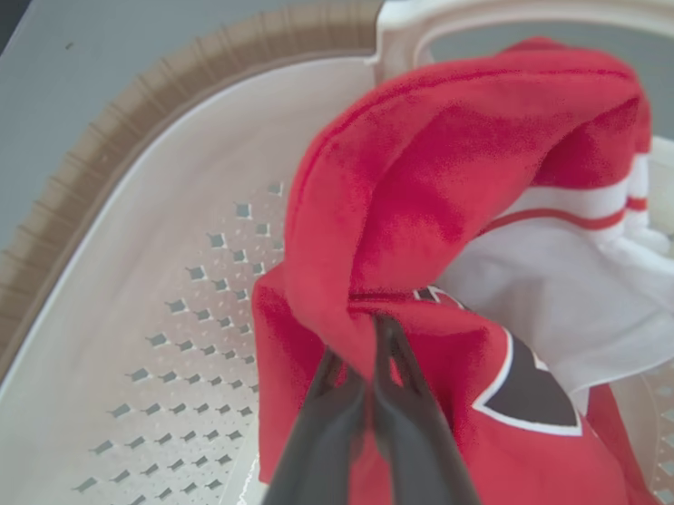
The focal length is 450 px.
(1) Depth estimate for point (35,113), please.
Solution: 31.2 cm
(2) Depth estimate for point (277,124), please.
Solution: 11.7 cm
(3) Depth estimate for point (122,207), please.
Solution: 12.0 cm
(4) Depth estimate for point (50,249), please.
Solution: 11.3 cm
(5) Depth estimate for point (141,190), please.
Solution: 12.0 cm
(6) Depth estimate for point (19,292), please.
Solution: 11.1 cm
